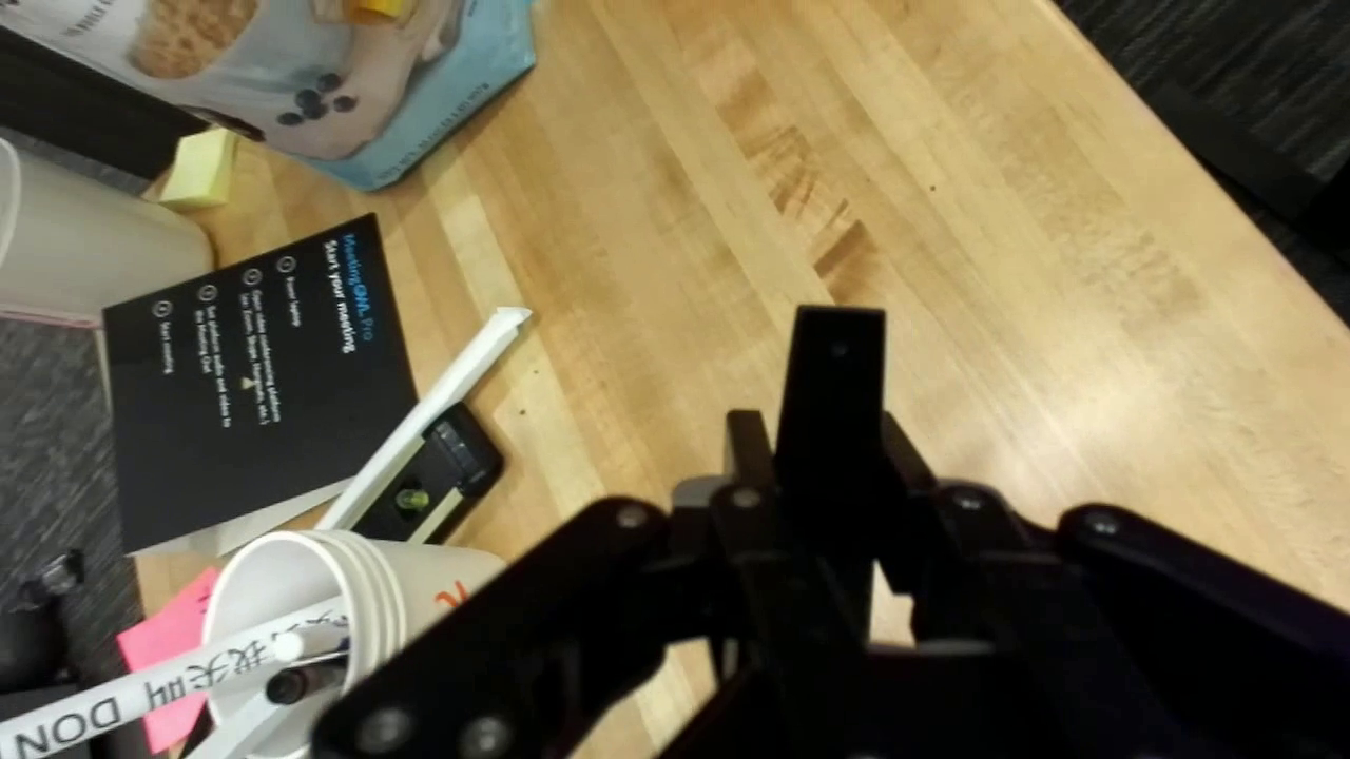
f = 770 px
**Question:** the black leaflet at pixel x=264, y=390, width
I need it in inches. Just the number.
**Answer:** 6.7

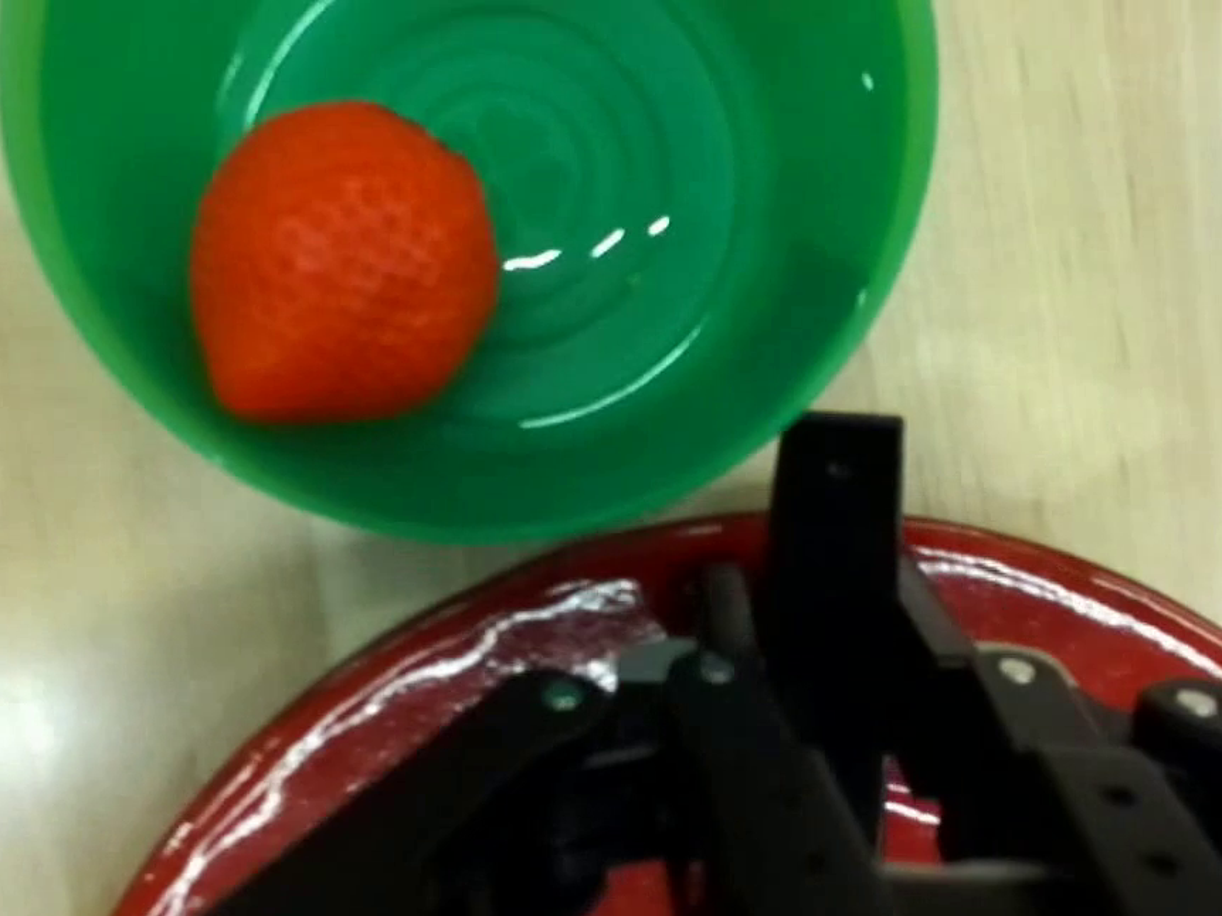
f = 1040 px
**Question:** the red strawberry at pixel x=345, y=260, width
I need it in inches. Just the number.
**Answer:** 1.7

